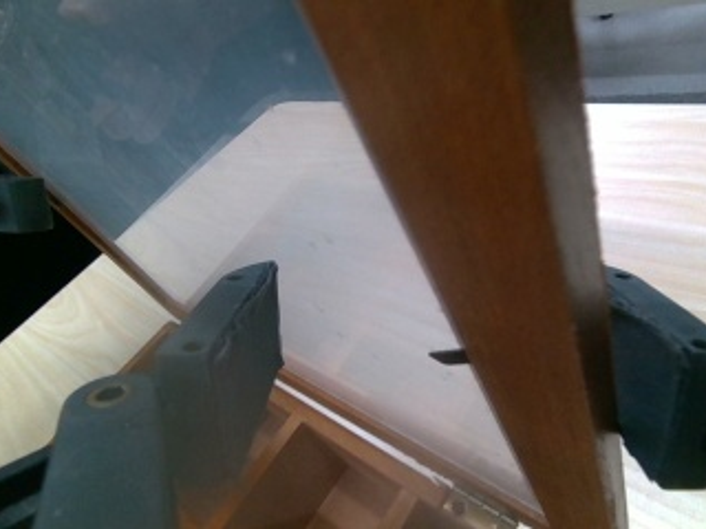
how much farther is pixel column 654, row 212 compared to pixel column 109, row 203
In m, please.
0.066 meters

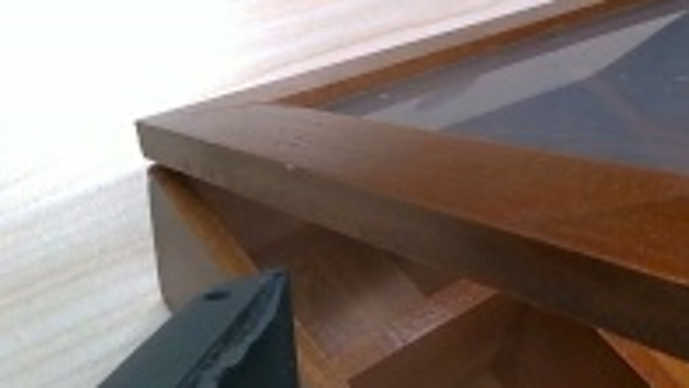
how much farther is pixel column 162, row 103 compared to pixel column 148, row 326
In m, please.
0.060 meters

